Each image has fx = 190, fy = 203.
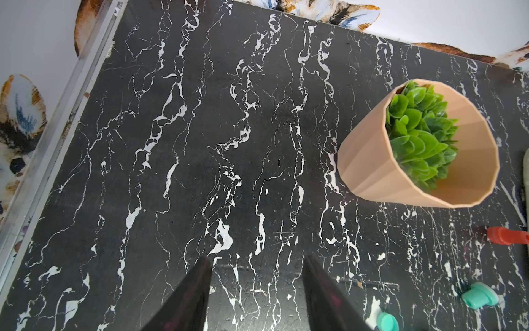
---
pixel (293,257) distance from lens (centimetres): 25.8
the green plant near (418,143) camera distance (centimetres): 18.5
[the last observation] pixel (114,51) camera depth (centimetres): 30.1
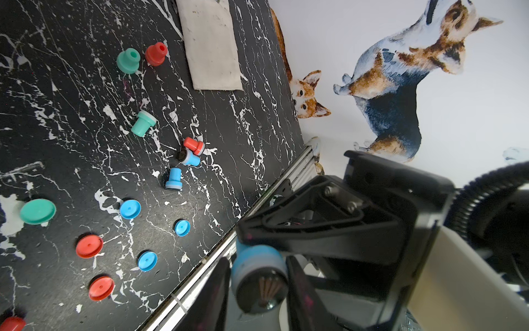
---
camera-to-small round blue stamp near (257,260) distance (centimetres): 8.3
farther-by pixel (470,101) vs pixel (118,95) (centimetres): 14.9
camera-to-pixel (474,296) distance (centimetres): 8.2
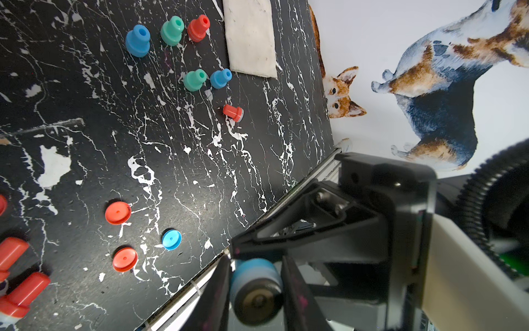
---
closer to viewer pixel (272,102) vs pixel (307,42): pixel (272,102)
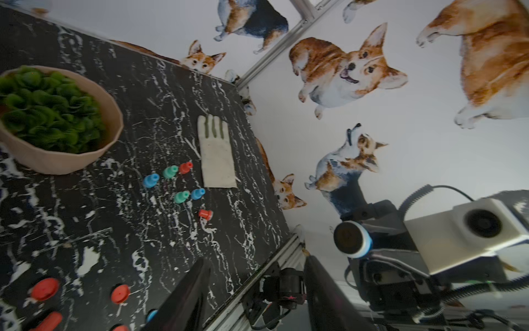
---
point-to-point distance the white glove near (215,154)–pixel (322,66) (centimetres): 51.1
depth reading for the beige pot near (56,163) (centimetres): 27.1
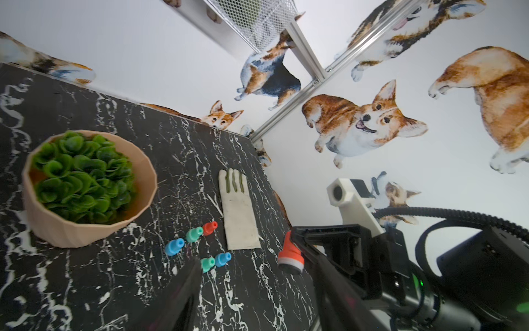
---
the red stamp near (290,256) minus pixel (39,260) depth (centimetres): -4.8
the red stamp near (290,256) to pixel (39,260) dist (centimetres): 33.0
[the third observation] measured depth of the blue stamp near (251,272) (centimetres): 8.2
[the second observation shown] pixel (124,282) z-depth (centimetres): 26.9
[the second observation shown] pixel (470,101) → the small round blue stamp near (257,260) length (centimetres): 60.8
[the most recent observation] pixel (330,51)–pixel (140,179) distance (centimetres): 71.6
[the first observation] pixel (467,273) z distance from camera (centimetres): 28.5
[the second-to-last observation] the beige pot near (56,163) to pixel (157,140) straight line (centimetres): 22.5
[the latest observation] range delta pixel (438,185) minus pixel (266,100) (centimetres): -21.3
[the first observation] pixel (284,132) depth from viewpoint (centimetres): 30.4
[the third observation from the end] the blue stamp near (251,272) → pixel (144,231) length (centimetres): 23.3
